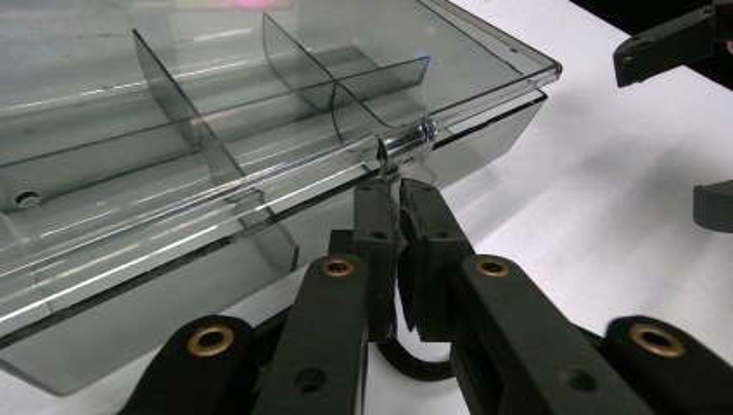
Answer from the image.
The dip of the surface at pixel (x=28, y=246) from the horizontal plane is 0°.
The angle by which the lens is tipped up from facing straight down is 42°.
